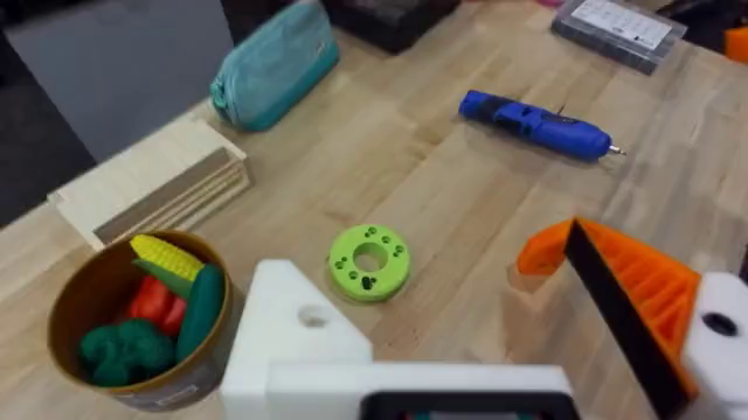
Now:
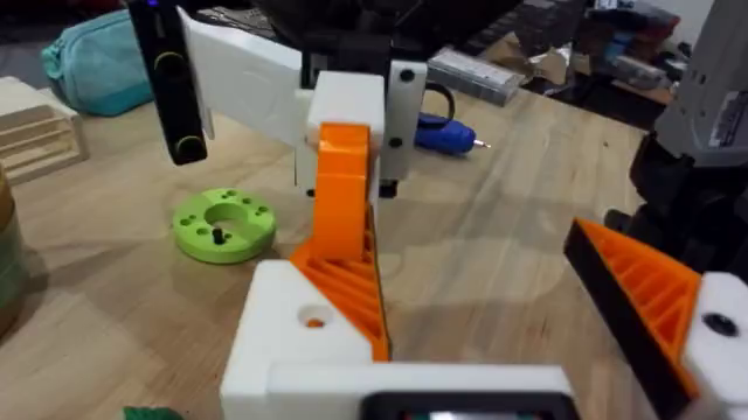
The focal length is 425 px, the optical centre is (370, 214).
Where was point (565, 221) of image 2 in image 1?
[698, 248]
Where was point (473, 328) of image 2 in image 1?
[581, 376]
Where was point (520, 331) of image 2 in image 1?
[626, 382]
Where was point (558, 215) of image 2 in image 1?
[691, 239]
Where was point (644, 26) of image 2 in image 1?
out of view
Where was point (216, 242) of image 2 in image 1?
[365, 287]
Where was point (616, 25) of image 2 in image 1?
out of view
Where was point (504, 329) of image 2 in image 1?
[610, 378]
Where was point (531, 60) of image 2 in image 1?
out of view
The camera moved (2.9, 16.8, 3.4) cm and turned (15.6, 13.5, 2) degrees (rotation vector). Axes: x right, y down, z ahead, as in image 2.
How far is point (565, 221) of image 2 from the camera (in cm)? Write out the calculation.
In image 1: (698, 248)
Lens distortion: small
With the camera's turn undone = (698, 248) rotated by (-15.6, -13.5, -2) degrees = (575, 348)
Shift in y = 348 - 221 = 127 px
Pixels from centre = 348 - 214 = 134 px
Depth = (focal length * move down - pixels from centre * move ahead) / shift = (425 * 16.8 - 134 * 3.4) / 127 = (7140 - 455.6) / 127 = 6684.4 / 127 = 52.6 cm
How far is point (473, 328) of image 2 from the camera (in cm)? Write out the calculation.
In image 1: (581, 376)
Lens distortion: small
With the camera's turn undone = (581, 376) rotated by (-15.6, -13.5, -2) degrees = (496, 498)
Shift in y = 498 - 328 = 170 px
Pixels from centre = 498 - 214 = 284 px
Depth = (focal length * move down - pixels from centre * move ahead) / shift = (425 * 16.8 - 284 * 3.4) / 170 = (7140 - 965.6) / 170 = 6174.4 / 170 = 36.3 cm
